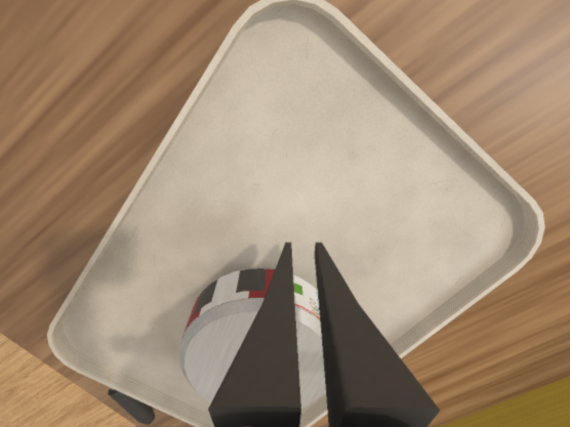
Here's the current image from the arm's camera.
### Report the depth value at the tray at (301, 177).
16 centimetres

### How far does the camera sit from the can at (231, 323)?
15 centimetres

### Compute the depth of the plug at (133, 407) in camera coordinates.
22 centimetres

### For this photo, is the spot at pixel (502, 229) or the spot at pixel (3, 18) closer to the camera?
the spot at pixel (3, 18)

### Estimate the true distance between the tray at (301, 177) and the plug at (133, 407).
20 centimetres

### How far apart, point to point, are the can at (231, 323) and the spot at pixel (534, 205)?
15 centimetres

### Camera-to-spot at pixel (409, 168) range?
16 centimetres

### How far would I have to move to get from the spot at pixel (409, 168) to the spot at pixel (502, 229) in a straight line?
6 centimetres

